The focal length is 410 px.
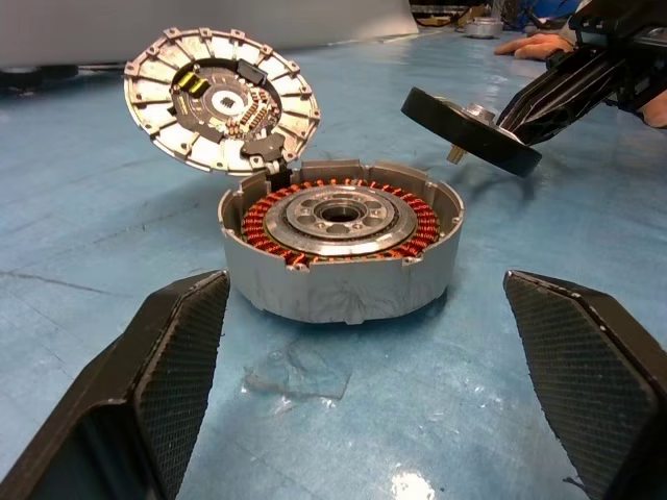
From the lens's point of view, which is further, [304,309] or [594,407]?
[304,309]

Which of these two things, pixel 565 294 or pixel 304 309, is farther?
pixel 304 309

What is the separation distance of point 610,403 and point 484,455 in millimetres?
55

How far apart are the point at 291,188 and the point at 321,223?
0.128 ft

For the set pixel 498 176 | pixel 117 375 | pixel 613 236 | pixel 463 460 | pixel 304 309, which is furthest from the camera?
pixel 498 176

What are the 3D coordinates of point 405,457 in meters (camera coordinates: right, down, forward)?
(0.019, 0.055, 0.109)

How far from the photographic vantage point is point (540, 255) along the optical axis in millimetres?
191

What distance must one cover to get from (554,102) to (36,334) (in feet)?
0.871

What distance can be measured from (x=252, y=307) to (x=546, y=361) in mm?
104

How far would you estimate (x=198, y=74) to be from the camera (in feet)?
0.656

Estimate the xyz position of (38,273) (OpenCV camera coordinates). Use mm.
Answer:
(-127, 9, 174)

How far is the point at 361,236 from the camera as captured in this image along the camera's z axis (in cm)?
14.7

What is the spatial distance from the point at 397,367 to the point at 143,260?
0.122 m

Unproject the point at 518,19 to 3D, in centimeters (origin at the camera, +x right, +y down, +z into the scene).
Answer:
(49.5, -62.8, 108.5)

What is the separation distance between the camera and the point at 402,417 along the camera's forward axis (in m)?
0.120

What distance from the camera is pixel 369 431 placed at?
11.5 centimetres

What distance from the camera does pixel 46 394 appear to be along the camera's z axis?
12.3cm

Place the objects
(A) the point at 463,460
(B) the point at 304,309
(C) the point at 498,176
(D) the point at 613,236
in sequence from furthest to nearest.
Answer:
(C) the point at 498,176, (D) the point at 613,236, (B) the point at 304,309, (A) the point at 463,460

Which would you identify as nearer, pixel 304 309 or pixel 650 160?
pixel 304 309

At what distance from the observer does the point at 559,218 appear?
221 mm

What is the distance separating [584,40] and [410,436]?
240 mm

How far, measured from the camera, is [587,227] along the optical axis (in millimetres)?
213

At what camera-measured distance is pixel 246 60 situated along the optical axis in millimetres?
208
